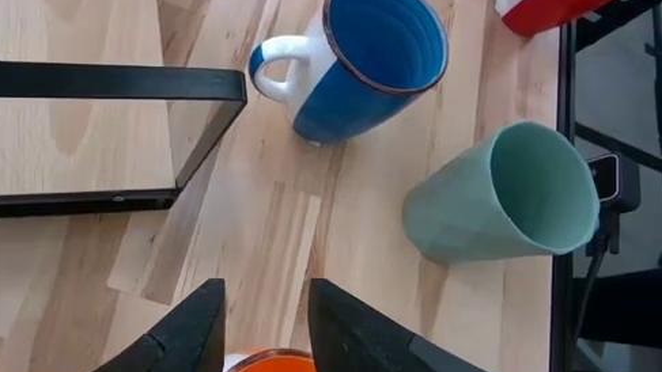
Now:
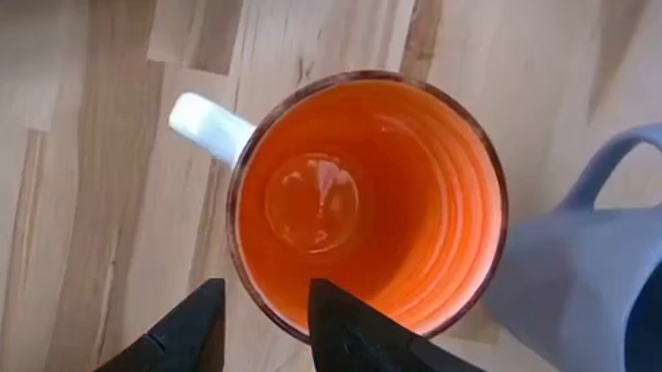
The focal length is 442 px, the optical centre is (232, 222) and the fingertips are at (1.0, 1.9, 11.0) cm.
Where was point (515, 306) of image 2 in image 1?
out of view
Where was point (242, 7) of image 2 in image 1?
[186, 256]
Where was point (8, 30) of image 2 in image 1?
out of view
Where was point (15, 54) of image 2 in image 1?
out of view
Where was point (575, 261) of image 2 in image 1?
out of view
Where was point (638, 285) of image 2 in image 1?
out of view
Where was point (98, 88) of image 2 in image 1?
[60, 304]
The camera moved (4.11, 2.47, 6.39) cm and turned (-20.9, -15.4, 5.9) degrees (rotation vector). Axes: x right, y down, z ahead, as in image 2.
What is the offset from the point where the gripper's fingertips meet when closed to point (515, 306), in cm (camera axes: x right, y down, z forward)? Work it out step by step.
Match in image 1: out of view, so can't triangulate
Depth ≈ 20.8 cm
Right of the camera ≈ 13.5 cm
Down from the camera ≈ 4.0 cm
Offset = (right, down, depth) − fingertips = (13.5, 4.0, 20.8) − (1.0, 1.9, 11.0) = (12.5, 2.1, 9.8) cm
Would the fingertips close on that exact spot? no
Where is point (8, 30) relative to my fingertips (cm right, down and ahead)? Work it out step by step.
Match in image 1: out of view, so can't triangulate
Depth ≈ 23.1 cm
Right of the camera ≈ -11.9 cm
Down from the camera ≈ -10.2 cm
Offset = (right, down, depth) − fingertips = (-11.9, -10.2, 23.1) − (1.0, 1.9, 11.0) = (-12.9, -12.1, 12.1) cm
Would the fingertips close on that exact spot? no
